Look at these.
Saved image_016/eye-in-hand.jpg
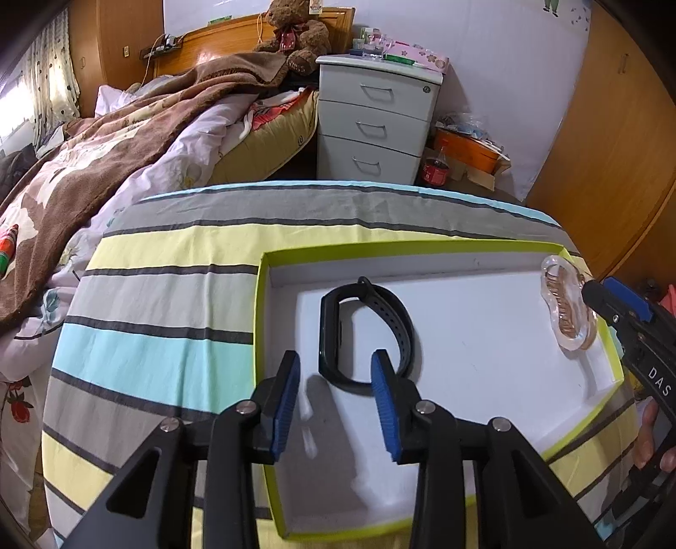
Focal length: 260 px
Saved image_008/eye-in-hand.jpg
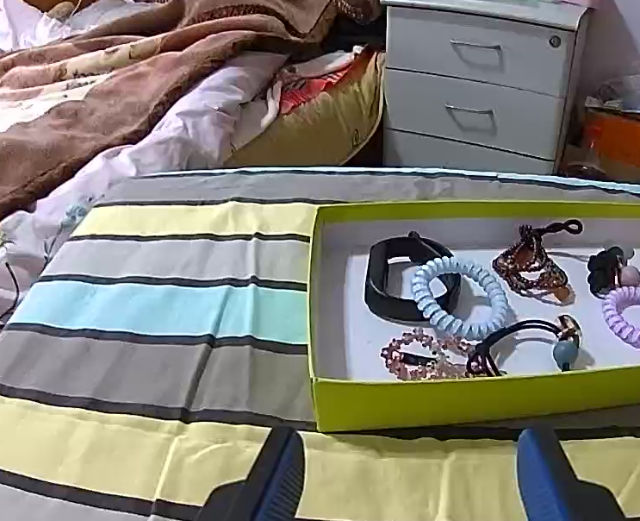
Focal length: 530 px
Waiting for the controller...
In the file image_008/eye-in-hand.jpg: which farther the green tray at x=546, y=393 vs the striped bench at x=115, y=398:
the striped bench
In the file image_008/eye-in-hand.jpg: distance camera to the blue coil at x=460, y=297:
298 mm
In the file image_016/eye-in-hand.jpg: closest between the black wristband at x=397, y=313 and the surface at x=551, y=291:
the black wristband at x=397, y=313
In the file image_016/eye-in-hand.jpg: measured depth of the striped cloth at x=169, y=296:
161 mm
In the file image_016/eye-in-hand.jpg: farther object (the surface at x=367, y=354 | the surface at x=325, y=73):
the surface at x=325, y=73
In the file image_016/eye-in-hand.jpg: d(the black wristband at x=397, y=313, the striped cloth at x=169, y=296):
156 mm
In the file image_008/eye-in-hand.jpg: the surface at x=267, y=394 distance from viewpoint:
249 mm
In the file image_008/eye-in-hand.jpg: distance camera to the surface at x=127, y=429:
234 mm
